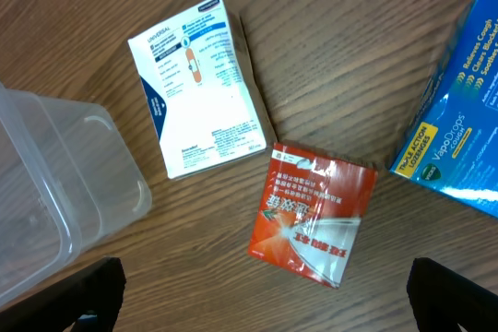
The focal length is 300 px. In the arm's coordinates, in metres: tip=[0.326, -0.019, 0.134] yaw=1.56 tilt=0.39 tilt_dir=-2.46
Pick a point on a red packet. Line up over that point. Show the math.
Red packet: at (318, 187)
Going straight down, the gripper lands at: (304, 194)
Offset right in the picture ≈ 0.009 m
Offset up in the picture ≈ 0.005 m
Picture right, in the arm's axes = (cos(yaw), sin(yaw)) = (cos(1.56), sin(1.56)) = (0.011, 1.000)
Picture up, in the arm's axes = (-sin(yaw), cos(yaw)) = (-1.000, 0.011)
Move = offset right × picture right + offset up × picture up = 0.009 × (0.011, 1.000) + 0.005 × (-1.000, 0.011) = (-0.005, 0.009) m
Target = tip + move = (0.326, -0.019) + (-0.005, 0.009) = (0.321, -0.010) m
Distance to move = √((-0.005)² + 0.009²) = 0.010 m
Lined up to begin with (within 0.02 m)? 0.010 < 0.02, so yes
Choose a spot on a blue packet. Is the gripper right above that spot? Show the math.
Blue packet: at (480, 151)
Going straight down, the gripper lands at: (304, 194)
Offset right in the picture ≈ 0.101 m
Offset up in the picture ≈ 0.033 m
Picture right, in the arm's axes = (cos(yaw), sin(yaw)) = (cos(1.56), sin(1.56)) = (0.011, 1.000)
Picture up, in the arm's axes = (-sin(yaw), cos(yaw)) = (-1.000, 0.011)
Move = offset right × picture right + offset up × picture up = 0.101 × (0.011, 1.000) + 0.033 × (-1.000, 0.011) = (-0.032, 0.101) m
Target = tip + move = (0.326, -0.019) + (-0.032, 0.101) = (0.294, 0.082) m
Distance to move = √((-0.032)² + 0.101²) = 0.106 m
Lined up (within 0.02 m)? 0.106 ≥ 0.02, so no
